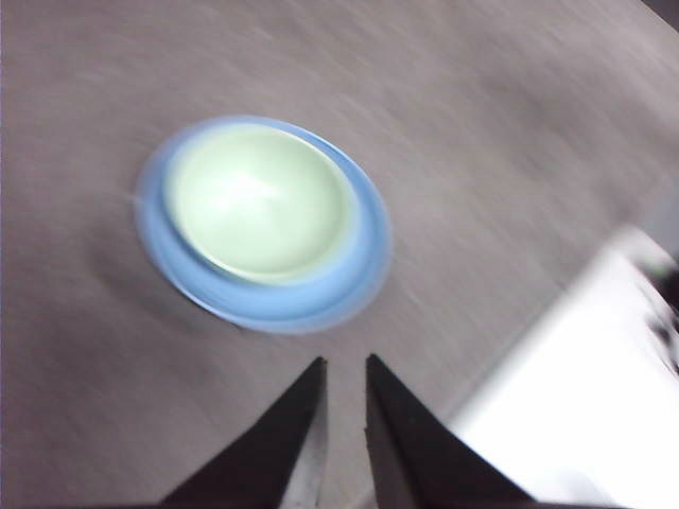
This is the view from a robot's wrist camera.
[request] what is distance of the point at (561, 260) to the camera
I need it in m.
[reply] 0.496 m
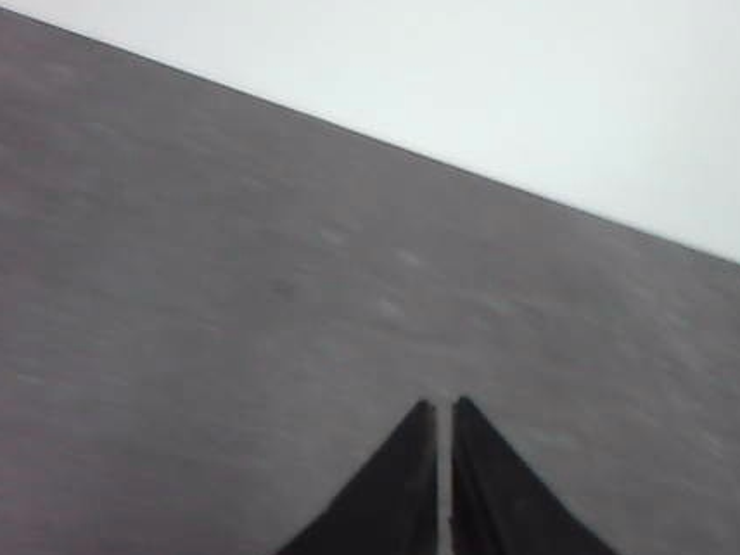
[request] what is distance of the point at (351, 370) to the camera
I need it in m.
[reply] 0.495 m
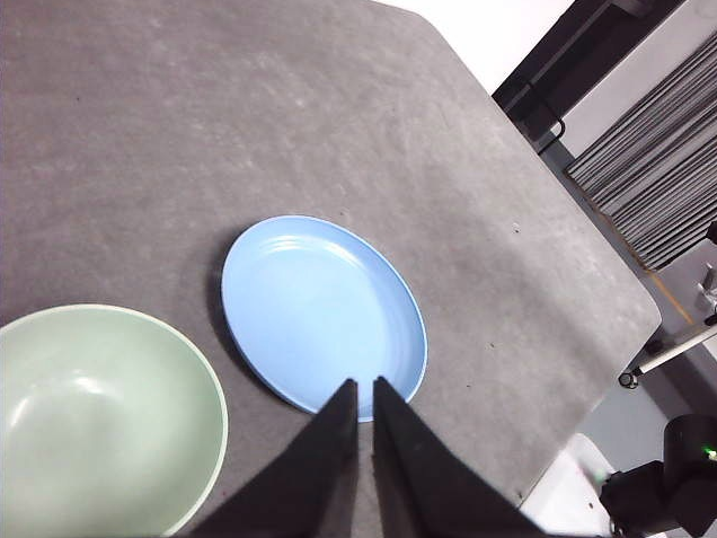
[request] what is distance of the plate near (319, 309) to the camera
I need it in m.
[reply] 0.457 m
